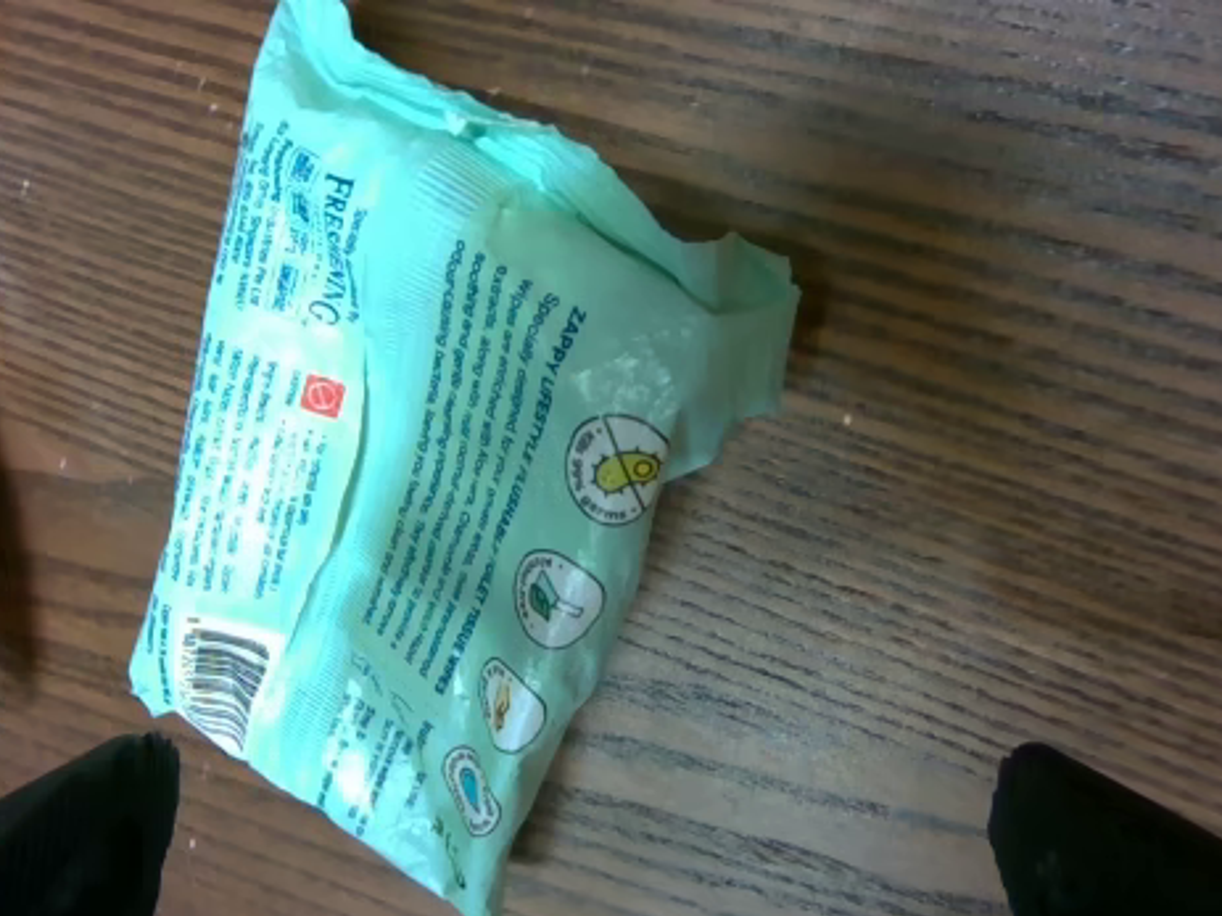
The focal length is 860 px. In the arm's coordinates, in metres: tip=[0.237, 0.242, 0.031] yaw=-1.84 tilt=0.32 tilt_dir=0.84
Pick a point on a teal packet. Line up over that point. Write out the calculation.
Teal packet: at (486, 357)
Where the gripper would land: (664, 629)
Offset right in the picture ≈ -0.015 m
Offset up in the picture ≈ 0.046 m
Picture right, in the arm's axes = (cos(yaw), sin(yaw)) = (cos(-1.84), sin(-1.84)) = (-0.266, -0.964)
Picture up, in the arm's axes = (-sin(yaw), cos(yaw)) = (0.964, -0.266)
Move = offset right × picture right + offset up × picture up = -0.015 × (-0.266, -0.964) + 0.046 × (0.964, -0.266) = (0.048, 0.002) m
New position = tip + move = (0.237, 0.242) + (0.048, 0.002) = (0.285, 0.244) m
Length of the move = √(0.048² + 0.002²) = 0.048 m
Lined up to begin with (within 0.02 m)? 0.048 ≥ 0.02, so no
